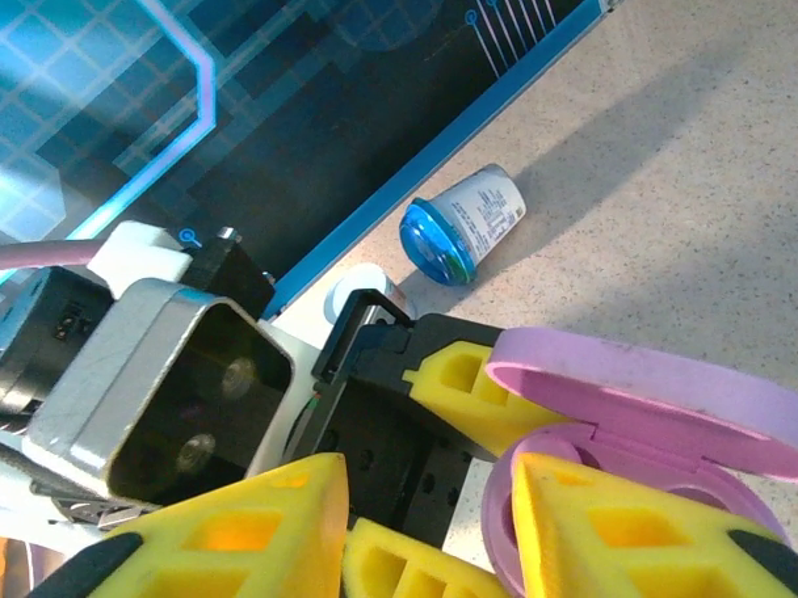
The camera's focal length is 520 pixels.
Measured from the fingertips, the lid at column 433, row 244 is 40.3 cm away.
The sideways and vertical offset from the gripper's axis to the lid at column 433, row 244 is 0.8 cm right and 10.7 cm down.
